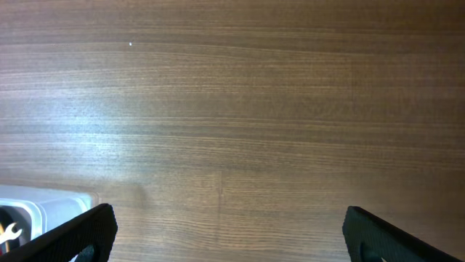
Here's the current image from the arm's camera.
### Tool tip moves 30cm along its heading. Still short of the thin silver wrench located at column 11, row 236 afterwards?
No.

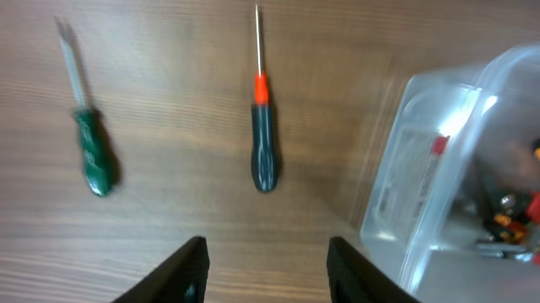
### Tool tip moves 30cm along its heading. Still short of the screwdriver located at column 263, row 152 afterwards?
No.

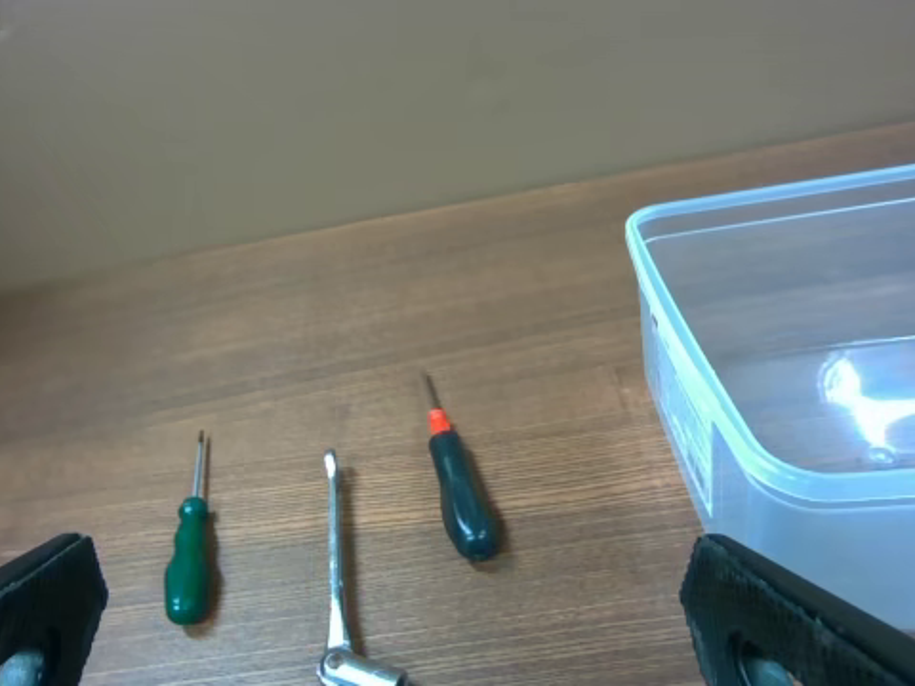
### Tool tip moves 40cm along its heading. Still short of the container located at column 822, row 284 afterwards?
No.

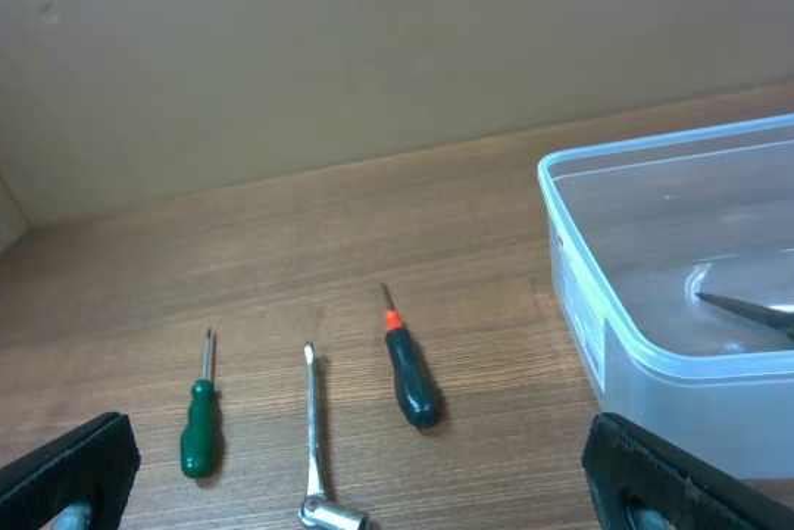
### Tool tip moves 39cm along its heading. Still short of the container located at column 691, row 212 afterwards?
No.

